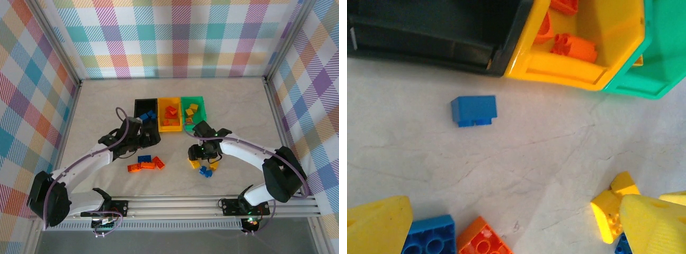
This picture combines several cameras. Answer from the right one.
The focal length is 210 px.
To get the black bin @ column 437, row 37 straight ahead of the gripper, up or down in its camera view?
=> up
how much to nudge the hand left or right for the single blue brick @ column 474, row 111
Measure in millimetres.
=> left by 32 mm
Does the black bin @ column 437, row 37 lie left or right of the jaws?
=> left
